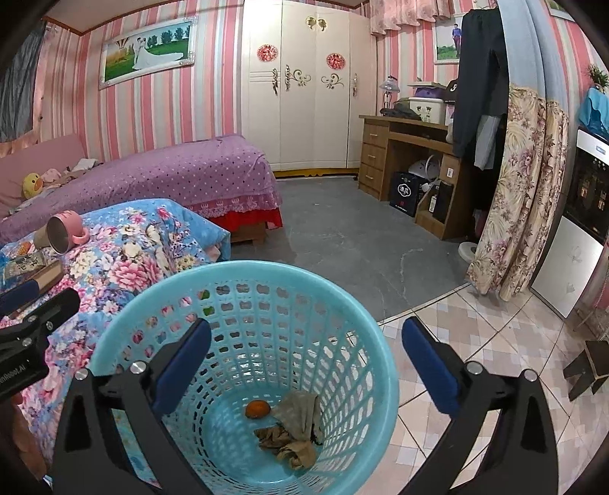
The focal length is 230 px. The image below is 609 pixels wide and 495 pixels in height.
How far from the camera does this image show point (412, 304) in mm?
883

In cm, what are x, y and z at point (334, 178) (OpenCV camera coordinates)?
(32.7, -80.9, 253.7)

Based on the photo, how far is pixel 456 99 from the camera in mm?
877

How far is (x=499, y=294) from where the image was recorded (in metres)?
0.81

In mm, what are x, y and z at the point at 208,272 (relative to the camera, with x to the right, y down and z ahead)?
(-105, 25, 239)

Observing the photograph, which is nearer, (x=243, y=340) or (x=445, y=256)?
(x=243, y=340)

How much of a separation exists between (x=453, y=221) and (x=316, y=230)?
91.6 cm

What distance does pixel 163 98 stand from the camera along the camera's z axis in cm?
199.9

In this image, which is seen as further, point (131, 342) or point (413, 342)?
point (131, 342)

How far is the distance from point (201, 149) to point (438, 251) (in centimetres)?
159.0

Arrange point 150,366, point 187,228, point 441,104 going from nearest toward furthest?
point 150,366
point 187,228
point 441,104

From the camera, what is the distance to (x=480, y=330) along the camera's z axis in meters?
0.72

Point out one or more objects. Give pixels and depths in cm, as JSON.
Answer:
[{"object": "light-blue plastic basket", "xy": [244, 267], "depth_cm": 24.7}]

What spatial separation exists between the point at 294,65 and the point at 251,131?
0.87 meters

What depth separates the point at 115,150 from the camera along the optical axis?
6.697ft

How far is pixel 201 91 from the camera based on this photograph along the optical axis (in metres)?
2.14

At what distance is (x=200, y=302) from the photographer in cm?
24.3

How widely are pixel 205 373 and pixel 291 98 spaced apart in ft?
8.13
